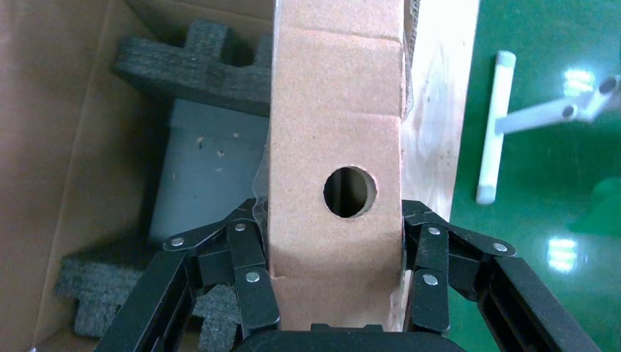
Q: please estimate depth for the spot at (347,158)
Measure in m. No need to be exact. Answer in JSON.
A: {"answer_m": 0.12}
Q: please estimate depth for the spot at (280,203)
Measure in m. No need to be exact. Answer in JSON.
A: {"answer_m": 0.12}
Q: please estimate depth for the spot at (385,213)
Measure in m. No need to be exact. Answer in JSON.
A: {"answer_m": 0.12}
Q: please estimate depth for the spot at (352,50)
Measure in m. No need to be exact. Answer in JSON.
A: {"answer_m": 0.12}
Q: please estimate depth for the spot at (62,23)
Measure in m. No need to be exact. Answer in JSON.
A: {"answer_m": 0.29}
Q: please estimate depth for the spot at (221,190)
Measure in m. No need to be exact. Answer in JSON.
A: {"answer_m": 0.46}
